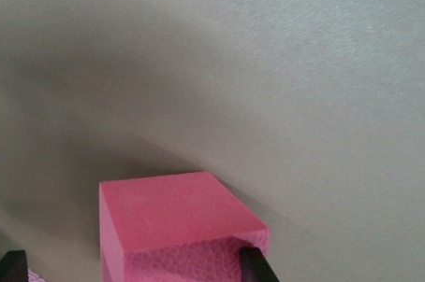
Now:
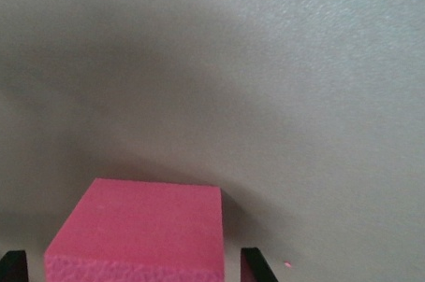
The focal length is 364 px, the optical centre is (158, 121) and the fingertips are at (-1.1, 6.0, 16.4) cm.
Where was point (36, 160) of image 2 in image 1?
[43, 151]
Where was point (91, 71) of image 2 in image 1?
[90, 73]
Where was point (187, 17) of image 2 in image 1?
[172, 28]
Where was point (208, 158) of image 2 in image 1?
[191, 147]
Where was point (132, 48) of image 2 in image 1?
[125, 54]
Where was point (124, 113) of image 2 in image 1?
[120, 109]
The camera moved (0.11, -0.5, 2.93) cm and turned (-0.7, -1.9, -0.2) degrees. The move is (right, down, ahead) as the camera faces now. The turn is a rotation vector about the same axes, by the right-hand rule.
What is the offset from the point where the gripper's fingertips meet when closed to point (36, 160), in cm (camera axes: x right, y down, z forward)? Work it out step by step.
In image 1: (43, 151)
Lens distortion: small
With the camera's turn undone = (43, 151) rotated by (0.7, 1.9, 0.2) degrees = (56, 146)
Disparity in x = 56 - 36 = 20 px
Pixels from centre = 56 - 158 = -102 px
Depth = (focal length * move right - pixels from centre * move ahead) / disparity = (364 * 0.11 - (-102) * 2.93) / 20 = (40.04 - (-298.86)) / 20 = 338.9 / 20 = 16.9 cm
Right of the camera = (x - centre x) * depth / focal length = (36 - 158) * 16.9 / 364 = -5.7 cm
Down from the camera = (y - centre y) * depth / focal length = (160 - 121) * 16.9 / 364 = 1.8 cm
Offset = (right, down, depth) - fingertips = (-5.7, 1.8, 16.9) - (-1.1, 6.0, 16.4) = (-4.6, -4.2, 0.5) cm
Would the fingertips close on that exact spot? no
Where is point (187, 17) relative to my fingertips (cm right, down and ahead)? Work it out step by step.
In image 1: (172, 28)
Lens distortion: small
With the camera's turn undone = (172, 28) rotated by (0.7, 1.9, 0.2) degrees = (185, 23)
Disparity in y = 23 - 17 = 6 px, too small to triangulate
Depth by eye ≈ 14.5 cm
Right of the camera = (x - centre x) * depth / focal length = (187 - 158) * 14.5 / 364 = 1.2 cm
Down from the camera = (y - centre y) * depth / focal length = (17 - 121) * 14.5 / 364 = -4.1 cm
Offset = (right, down, depth) - fingertips = (1.2, -4.1, 14.5) - (-1.1, 6.0, 16.4) = (2.3, -10.1, -1.9) cm
Would the fingertips close on that exact spot? no
